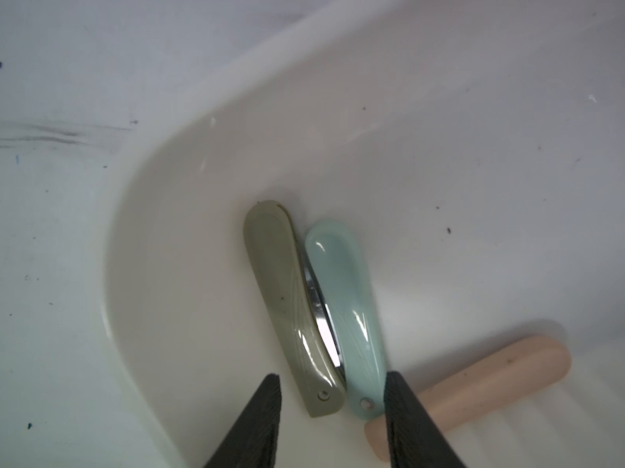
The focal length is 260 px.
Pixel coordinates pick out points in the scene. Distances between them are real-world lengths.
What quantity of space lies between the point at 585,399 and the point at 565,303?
43 millimetres

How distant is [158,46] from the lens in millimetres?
104

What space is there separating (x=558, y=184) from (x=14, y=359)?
27.4cm

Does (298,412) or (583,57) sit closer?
(583,57)

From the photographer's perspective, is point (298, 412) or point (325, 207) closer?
point (325, 207)

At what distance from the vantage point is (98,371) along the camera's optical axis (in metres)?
0.143

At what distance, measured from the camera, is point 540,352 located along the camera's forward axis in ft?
0.366

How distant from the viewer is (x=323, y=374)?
0.119 metres

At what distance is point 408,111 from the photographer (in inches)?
3.96

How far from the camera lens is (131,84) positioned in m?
0.108

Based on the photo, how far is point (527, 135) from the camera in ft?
0.332

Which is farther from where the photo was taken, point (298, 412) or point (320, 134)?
point (298, 412)

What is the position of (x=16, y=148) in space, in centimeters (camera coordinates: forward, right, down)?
(11.7, -12.7, -3.4)

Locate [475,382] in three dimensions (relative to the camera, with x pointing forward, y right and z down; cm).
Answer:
(11.4, 7.2, 6.1)

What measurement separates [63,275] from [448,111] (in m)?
0.187

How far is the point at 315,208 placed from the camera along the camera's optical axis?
11.1 cm

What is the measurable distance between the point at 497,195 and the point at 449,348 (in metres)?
0.070
